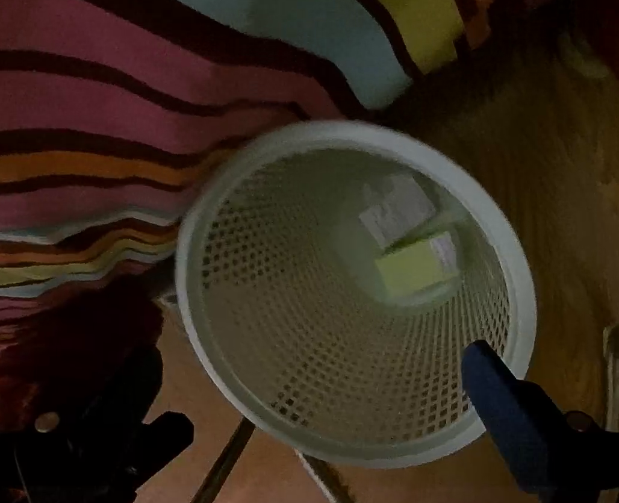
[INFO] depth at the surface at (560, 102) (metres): 0.305
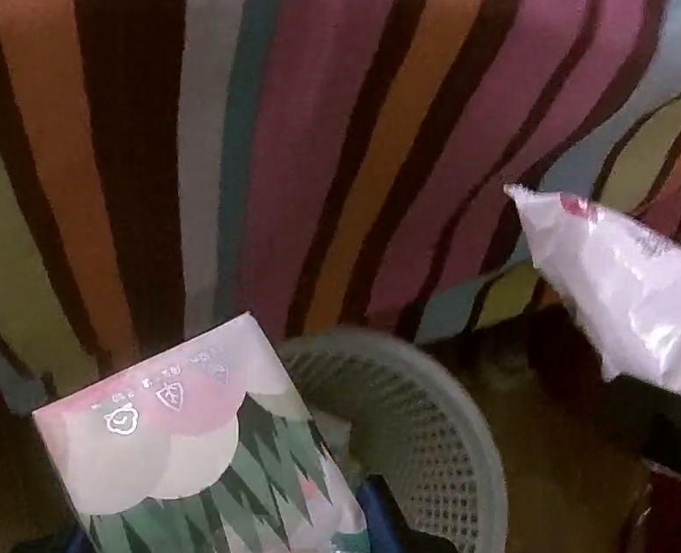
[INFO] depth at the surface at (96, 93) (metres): 0.109
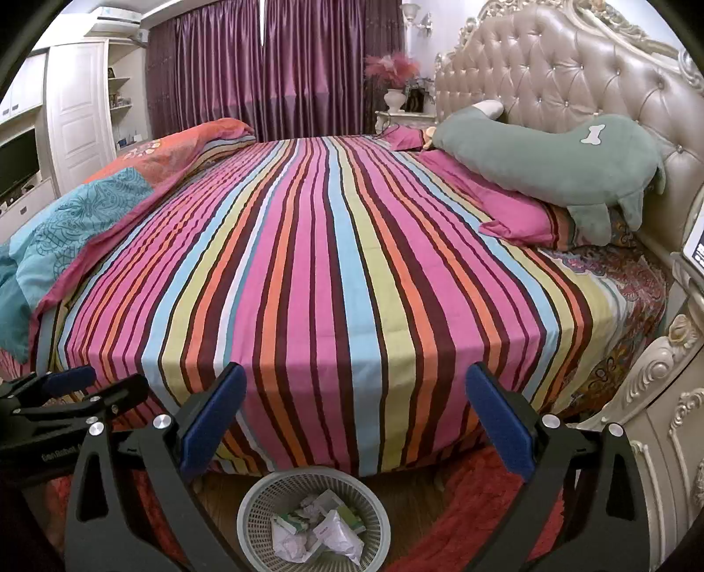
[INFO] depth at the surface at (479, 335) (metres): 0.286
